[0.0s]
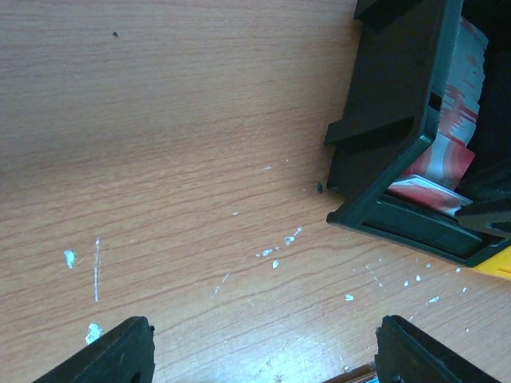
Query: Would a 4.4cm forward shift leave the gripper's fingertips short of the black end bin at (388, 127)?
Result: yes
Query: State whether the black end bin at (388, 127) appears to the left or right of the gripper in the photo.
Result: right
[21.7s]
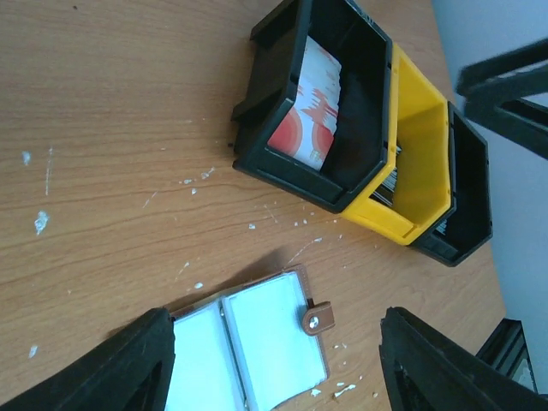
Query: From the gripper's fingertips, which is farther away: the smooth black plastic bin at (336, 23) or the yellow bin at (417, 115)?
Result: yellow bin
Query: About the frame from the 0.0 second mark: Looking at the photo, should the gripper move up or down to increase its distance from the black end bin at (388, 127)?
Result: down
